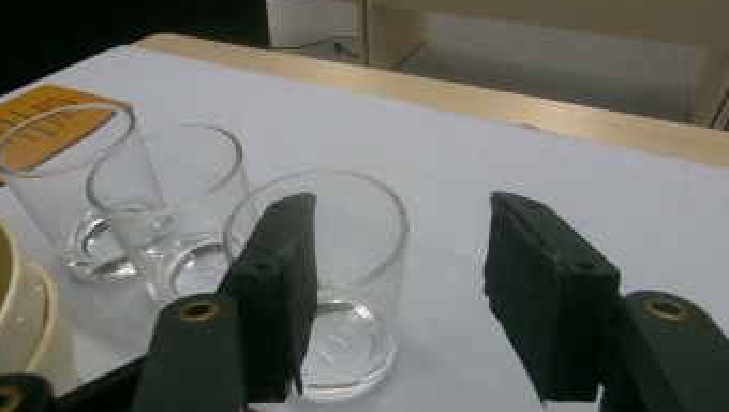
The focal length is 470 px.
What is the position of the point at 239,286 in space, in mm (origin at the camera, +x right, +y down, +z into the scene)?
(-20, 13, 74)

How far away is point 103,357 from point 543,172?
12.01 inches

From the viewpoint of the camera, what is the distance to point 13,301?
0.16 metres

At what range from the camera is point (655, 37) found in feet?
4.55

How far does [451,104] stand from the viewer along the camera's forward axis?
18.53 inches

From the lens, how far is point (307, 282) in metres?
0.09

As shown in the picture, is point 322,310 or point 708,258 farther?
point 708,258

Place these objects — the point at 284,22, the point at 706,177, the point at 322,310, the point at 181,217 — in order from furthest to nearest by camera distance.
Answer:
the point at 284,22, the point at 706,177, the point at 181,217, the point at 322,310

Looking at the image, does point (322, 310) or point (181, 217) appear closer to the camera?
point (322, 310)

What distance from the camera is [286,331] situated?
0.251ft

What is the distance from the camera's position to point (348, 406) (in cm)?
21.5

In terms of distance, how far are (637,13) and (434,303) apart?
1486mm

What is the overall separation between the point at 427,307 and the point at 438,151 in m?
0.15

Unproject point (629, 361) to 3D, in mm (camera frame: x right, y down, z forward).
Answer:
(35, 21, 63)

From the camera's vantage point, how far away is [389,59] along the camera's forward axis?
201.2 cm

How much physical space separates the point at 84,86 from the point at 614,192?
1.701 feet

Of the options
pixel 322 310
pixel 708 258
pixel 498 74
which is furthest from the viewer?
pixel 498 74

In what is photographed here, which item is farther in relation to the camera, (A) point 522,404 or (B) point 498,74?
(B) point 498,74

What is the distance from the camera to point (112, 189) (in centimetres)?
23.1

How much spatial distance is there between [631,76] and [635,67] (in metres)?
0.09

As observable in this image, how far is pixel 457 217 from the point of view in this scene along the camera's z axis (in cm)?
31.2

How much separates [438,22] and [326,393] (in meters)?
2.54

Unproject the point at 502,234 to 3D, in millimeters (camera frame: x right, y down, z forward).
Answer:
(27, 6, 91)
